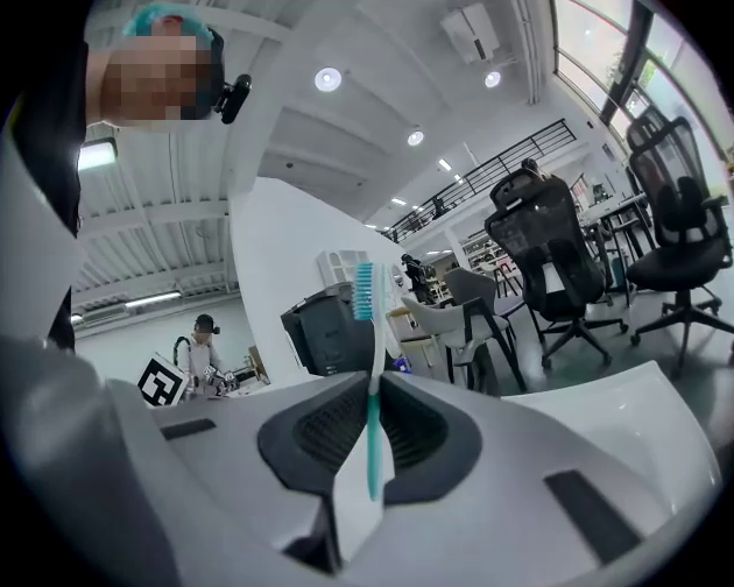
Input: Check: point x=313, y=164 nearer than 3.3 m to camera? (yes/no)
Output: No.
Input: Point x=477, y=155 — depth?
Output: About 4.20 m.
Input: how far between point x=266, y=181 and point x=499, y=355
Output: About 4.37 m.
Input: Estimate how far point x=338, y=336 lies from point x=313, y=164 in the physical scene.
Output: About 6.33 m.
